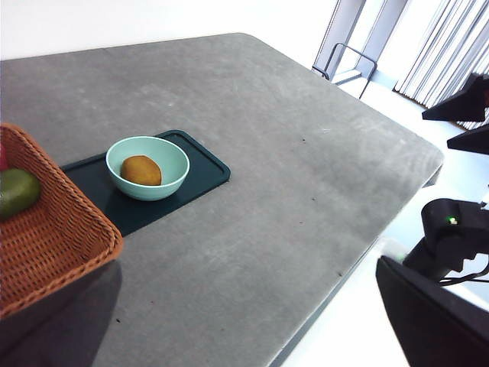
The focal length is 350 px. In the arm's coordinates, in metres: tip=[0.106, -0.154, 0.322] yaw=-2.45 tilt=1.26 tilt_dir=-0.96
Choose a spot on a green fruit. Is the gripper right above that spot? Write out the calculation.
Green fruit: pixel (19, 185)
Spot straight below the gripper: below the image
Offset right in the image ≈ -0.239 m
Offset up in the image ≈ 0.258 m
Image right, in the arm's axes = (cos(yaw), sin(yaw)) = (cos(-2.45), sin(-2.45)) = (-0.770, -0.638)
Image up, in the arm's axes = (-sin(yaw), cos(yaw)) = (0.638, -0.770)
Move = offset right × image right + offset up × image up = -0.239 × (-0.770, -0.638) + 0.258 × (0.638, -0.770) = (0.349, -0.046) m
New position = tip + move = (0.106, -0.154) + (0.349, -0.046) = (0.455, -0.200) m
Distance to move = √(0.349² + (-0.046)²) = 0.352 m
Lined up (within 0.02 m)? 0.352 ≥ 0.02, so no
